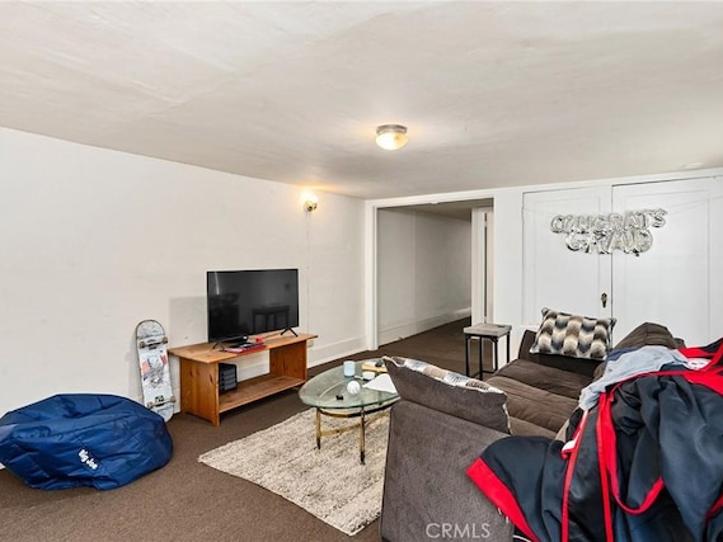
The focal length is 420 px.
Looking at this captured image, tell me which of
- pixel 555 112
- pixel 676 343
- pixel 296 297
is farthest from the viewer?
pixel 296 297

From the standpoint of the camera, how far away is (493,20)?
1488 mm

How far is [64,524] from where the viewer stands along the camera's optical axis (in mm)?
2116

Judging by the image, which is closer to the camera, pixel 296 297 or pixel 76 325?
pixel 76 325

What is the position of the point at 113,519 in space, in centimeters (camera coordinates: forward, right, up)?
(216, -132, -133)

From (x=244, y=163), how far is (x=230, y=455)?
2396mm

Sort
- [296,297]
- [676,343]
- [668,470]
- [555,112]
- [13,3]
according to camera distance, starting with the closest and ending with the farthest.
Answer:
1. [668,470]
2. [13,3]
3. [555,112]
4. [676,343]
5. [296,297]

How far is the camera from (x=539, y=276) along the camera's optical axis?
15.7 ft

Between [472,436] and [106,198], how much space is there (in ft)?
10.3

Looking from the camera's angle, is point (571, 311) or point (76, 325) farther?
point (571, 311)

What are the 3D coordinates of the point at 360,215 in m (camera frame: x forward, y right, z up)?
(5.95, -0.03, 0.80)

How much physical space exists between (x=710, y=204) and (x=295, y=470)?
14.3 feet

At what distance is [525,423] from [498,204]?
10.7ft

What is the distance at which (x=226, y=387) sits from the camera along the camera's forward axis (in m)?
3.80

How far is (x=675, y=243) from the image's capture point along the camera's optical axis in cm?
415

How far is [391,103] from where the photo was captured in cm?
225

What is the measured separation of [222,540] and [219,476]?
0.62 m

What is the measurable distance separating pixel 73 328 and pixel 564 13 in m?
3.48

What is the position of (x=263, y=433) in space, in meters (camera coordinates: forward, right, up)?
(3.22, -0.77, -1.27)

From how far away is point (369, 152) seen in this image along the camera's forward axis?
3.30m

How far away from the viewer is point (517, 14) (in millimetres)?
1450

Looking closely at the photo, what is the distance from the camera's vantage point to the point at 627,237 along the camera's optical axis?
14.2ft
